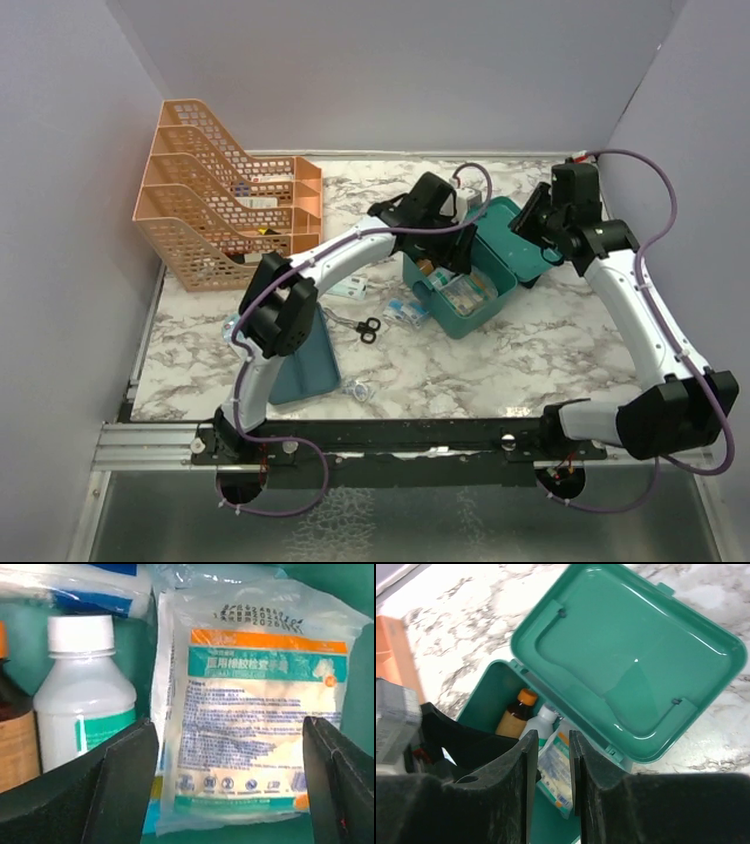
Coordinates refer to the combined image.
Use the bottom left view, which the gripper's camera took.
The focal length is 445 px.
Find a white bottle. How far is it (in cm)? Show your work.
Position in the image: (85, 686)
Edge pixels: (34, 696), (130, 683)
Size in pixels = √((130 - 34)² + (696 - 683)²) = 97 px
Real size ≈ 4.2 cm
Depth = focal length × real size / size in pixels = 445 × 4.2 / 97 = 19.3 cm
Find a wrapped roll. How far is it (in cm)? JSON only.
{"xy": [32, 574], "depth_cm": 18.8}
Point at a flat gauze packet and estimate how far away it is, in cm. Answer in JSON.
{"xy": [252, 705], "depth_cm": 20.3}
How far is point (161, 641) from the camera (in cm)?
20.1
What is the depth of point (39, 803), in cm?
7.6
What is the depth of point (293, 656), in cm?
20.8
